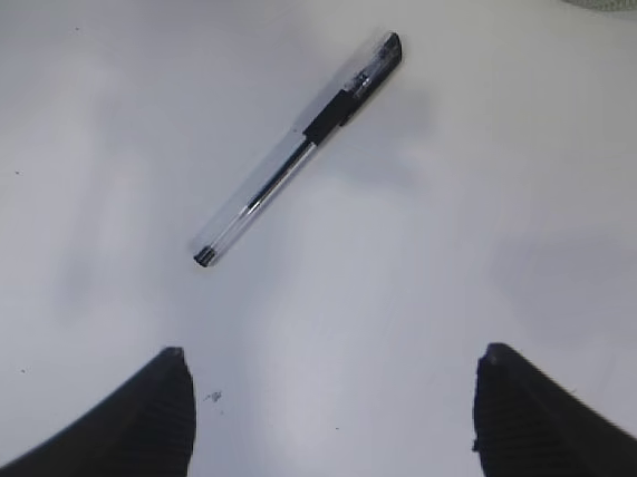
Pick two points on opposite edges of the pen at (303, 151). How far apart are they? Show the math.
Physical size ≈ 14.8 cm
Opposite edges: (204, 266), (400, 40)
Apparent size = √((400 - 204)² + (266 - 40)²) = 299 px
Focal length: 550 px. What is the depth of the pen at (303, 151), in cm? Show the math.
Depth = focal length × physical size / apparent size = 550 × 14.8 / 299 = 27.2 cm
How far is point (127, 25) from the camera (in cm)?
26.6
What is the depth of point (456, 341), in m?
0.291
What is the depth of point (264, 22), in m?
0.272
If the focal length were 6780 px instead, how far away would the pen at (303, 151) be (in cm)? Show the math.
Depth = focal length × physical size / apparent size = 6780 × 14.8 / 299 = 335.6 cm
